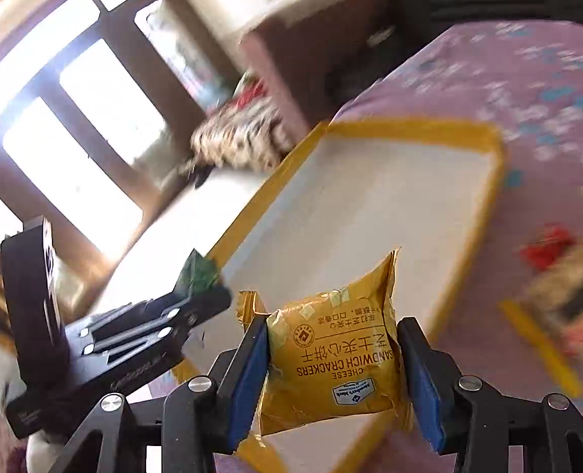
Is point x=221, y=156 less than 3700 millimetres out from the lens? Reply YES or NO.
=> YES
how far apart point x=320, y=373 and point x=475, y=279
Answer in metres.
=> 0.153 metres
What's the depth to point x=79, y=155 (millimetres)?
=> 2359 millimetres
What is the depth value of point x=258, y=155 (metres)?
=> 1.918 metres
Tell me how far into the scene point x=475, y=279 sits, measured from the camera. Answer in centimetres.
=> 19.1 centimetres
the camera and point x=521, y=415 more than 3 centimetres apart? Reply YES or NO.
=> YES
